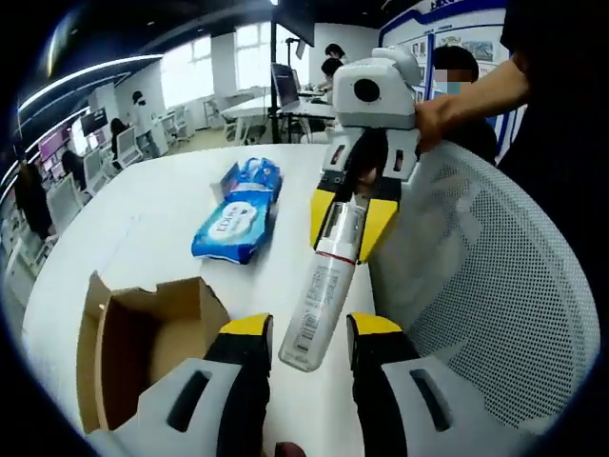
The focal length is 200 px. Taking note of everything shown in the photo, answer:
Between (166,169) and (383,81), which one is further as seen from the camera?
(166,169)

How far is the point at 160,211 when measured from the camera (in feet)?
1.372

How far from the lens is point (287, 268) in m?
0.307

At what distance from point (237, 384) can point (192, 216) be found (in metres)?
0.436

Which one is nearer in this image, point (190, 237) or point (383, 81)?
point (383, 81)

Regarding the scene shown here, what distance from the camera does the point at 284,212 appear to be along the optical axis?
16.17 inches

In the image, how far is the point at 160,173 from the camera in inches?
23.85

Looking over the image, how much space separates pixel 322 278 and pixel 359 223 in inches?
1.85

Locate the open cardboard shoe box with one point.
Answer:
(142,343)

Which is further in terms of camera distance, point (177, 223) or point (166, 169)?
point (166, 169)

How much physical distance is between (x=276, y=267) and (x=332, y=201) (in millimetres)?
187

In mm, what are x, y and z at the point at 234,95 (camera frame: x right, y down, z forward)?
(-1742, -2964, 3599)

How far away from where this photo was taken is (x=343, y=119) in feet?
0.576

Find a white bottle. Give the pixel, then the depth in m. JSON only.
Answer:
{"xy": [319, 295], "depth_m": 0.120}

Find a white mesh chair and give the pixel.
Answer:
[485, 267]

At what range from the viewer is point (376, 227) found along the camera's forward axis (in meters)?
0.134

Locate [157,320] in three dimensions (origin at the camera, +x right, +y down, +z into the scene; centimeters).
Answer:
(-21.9, 13.3, 20.0)

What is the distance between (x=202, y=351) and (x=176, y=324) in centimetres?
6.0

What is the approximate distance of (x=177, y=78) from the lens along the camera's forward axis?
10.050 ft

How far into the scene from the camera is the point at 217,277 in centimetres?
28.8
